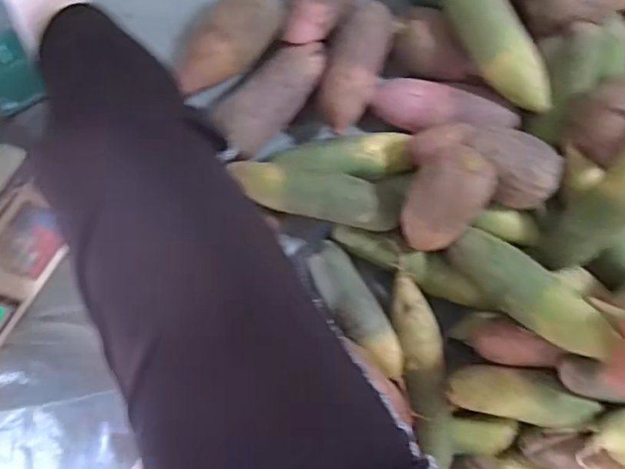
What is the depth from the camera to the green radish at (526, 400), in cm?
63.8
